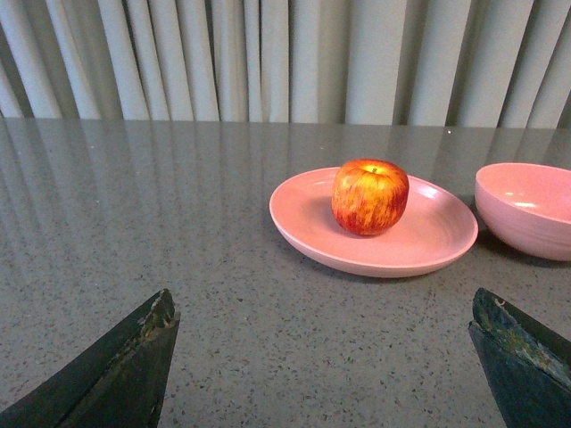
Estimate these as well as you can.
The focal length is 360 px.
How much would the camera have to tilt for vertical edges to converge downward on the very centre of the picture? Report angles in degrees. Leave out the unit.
62

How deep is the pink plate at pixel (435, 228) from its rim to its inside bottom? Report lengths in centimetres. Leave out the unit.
2.3

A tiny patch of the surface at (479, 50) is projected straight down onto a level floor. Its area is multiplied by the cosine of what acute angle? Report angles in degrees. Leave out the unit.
85

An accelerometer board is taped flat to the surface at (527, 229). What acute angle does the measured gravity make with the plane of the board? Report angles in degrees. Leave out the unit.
17

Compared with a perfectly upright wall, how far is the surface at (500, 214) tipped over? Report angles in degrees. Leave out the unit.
15

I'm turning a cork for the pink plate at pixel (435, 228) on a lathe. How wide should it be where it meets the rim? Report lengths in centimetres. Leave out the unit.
18.3

